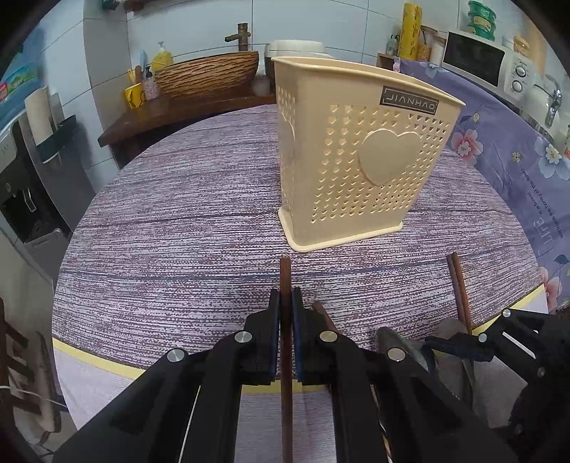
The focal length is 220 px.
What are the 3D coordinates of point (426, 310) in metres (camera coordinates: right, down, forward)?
(0.129, 0.065, 0.163)

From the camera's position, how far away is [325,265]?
0.193 metres

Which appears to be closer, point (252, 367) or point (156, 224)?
point (252, 367)

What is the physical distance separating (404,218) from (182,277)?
0.816 feet

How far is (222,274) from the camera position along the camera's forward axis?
0.605 ft

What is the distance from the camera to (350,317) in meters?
0.162

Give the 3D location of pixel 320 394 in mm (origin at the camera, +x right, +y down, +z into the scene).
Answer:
(25, 110, 125)

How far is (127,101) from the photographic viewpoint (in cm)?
60.3

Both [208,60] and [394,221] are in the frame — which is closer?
[394,221]

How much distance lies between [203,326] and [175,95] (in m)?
0.720

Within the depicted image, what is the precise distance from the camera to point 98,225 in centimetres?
21.5

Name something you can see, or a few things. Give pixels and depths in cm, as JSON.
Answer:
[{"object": "holder", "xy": [356, 160], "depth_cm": 13.2}, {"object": "table", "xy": [178, 232], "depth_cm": 21.3}, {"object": "basin", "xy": [210, 73], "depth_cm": 48.3}]

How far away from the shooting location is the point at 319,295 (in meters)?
0.175

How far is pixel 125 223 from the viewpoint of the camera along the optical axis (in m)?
0.219

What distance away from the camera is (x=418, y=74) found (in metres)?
0.635

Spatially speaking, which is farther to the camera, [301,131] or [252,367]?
[301,131]

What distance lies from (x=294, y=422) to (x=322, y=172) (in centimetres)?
17.2

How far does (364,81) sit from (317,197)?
3.46 inches
